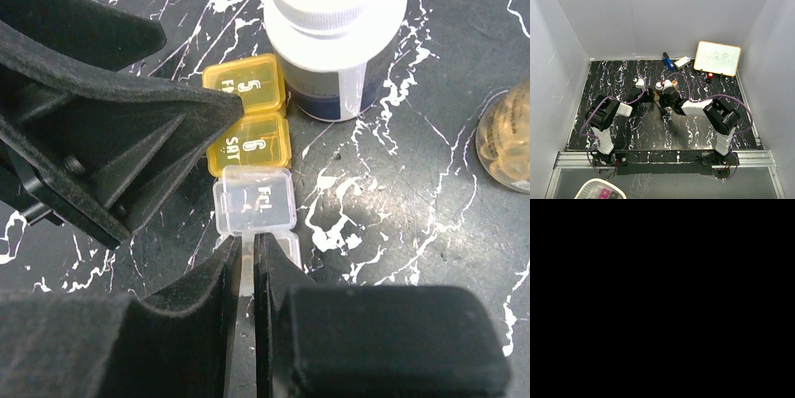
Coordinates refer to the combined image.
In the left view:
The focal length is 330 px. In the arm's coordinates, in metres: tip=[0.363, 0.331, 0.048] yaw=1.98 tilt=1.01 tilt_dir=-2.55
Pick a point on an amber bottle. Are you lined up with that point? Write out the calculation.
Amber bottle: pixel (507, 141)
Going straight down, the gripper lands at: (252, 238)
Offset right in the image ≈ 0.107 m
Offset up in the image ≈ 0.038 m
Image right, in the arm's axes = (cos(yaw), sin(yaw)) = (cos(1.98), sin(1.98)) = (-0.398, 0.917)
Image up, in the arm's axes = (-sin(yaw), cos(yaw)) = (-0.917, -0.398)
Move = offset right * image right + offset up * image up = 0.107 * (-0.398, 0.917) + 0.038 * (-0.917, -0.398) = (-0.077, 0.083) m
New position = tip + move = (0.363, 0.331) + (-0.077, 0.083) = (0.286, 0.414) m
Distance to move = sqrt((-0.077)^2 + 0.083^2) = 0.113 m
Lined up (within 0.02 m)? 0.113 >= 0.02, so no
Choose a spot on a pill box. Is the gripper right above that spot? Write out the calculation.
Pill box: pixel (249, 109)
Going straight down, the gripper lands at: (252, 238)
Offset right in the image ≈ 0.000 m
Offset up in the image ≈ 0.062 m
Image right, in the arm's axes = (cos(yaw), sin(yaw)) = (cos(1.98), sin(1.98)) = (-0.398, 0.917)
Image up, in the arm's axes = (-sin(yaw), cos(yaw)) = (-0.917, -0.398)
Move = offset right * image right + offset up * image up = 0.000 * (-0.398, 0.917) + 0.062 * (-0.917, -0.398) = (-0.057, -0.025) m
New position = tip + move = (0.363, 0.331) + (-0.057, -0.025) = (0.306, 0.306) m
Distance to move = sqrt((-0.057)^2 + (-0.025)^2) = 0.062 m
Lined up (within 0.02 m)? 0.062 >= 0.02, so no
